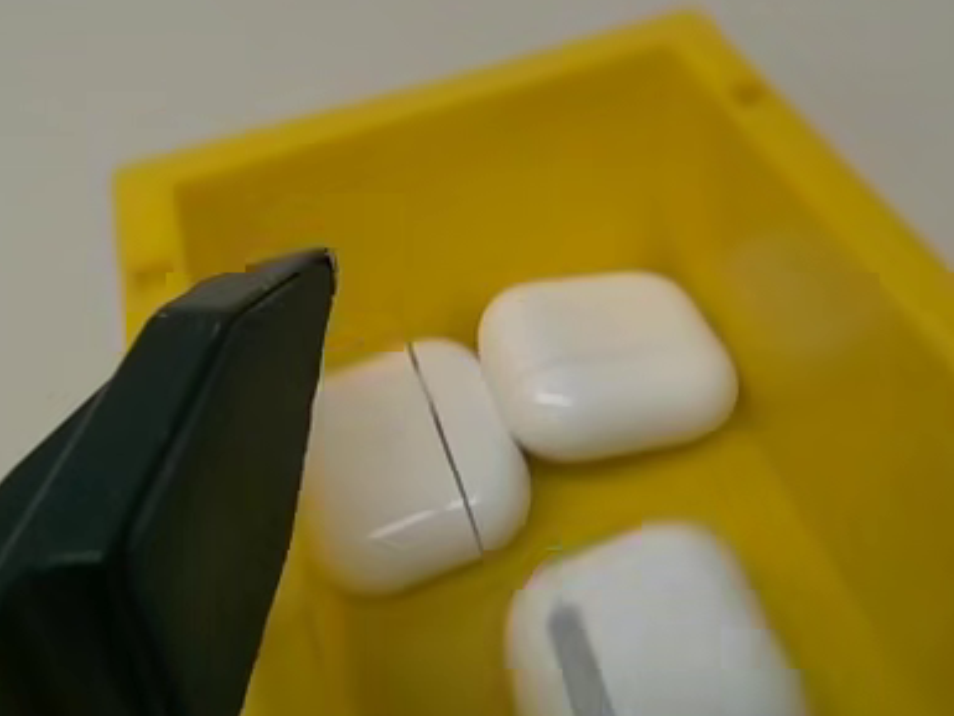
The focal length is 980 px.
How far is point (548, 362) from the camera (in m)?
0.180
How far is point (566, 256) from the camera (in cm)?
21.2
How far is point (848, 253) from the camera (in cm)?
14.9
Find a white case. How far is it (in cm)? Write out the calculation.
Pixel: (655, 660)
Opposite edges: (509, 669), (784, 652)
Size in pixels = √((784 − 509)² + (669 − 652)²) = 276 px
Physical size ≈ 4.4 cm
Distance = focal length × physical size / size in pixels = 980 × 4.4 / 276 = 15.6 cm
